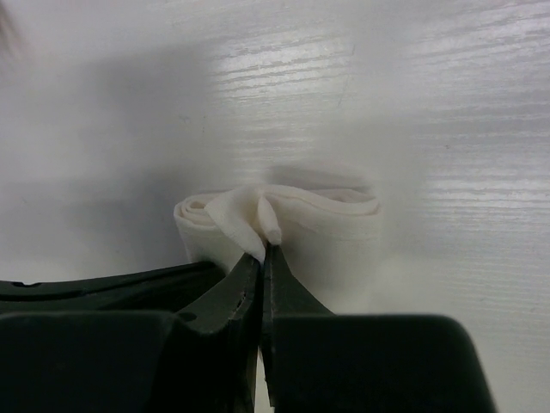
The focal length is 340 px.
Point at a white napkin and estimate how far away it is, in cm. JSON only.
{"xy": [327, 230], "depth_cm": 14.8}
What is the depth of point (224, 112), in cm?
14.5
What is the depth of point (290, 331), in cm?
3.3
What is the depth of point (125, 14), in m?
0.139
